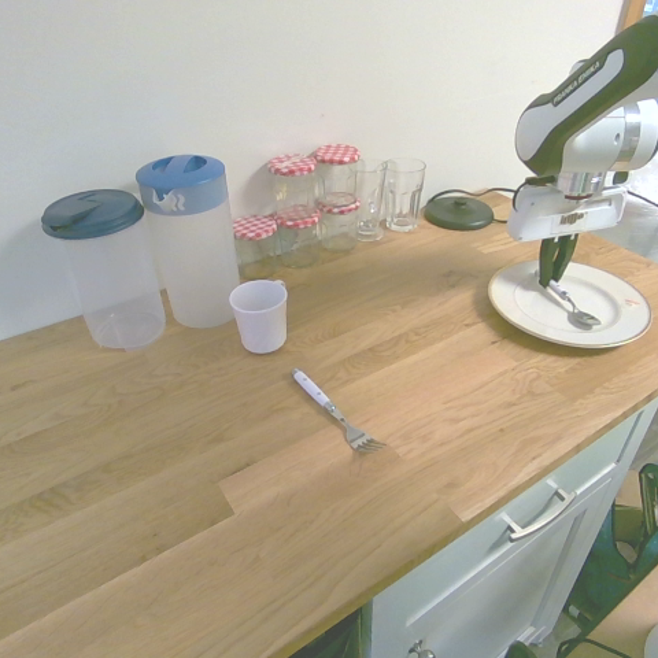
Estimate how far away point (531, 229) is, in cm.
81.9
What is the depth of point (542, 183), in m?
0.796
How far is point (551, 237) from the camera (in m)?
0.851
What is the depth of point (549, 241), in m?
0.854
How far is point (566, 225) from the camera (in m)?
0.838
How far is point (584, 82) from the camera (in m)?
0.570
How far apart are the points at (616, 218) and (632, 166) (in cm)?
19.5
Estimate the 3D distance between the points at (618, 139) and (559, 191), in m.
0.146
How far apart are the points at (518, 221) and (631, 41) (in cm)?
31.9
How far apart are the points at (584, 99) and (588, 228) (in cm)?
32.4
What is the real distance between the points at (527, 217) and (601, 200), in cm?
13.5
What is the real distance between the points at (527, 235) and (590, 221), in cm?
11.5
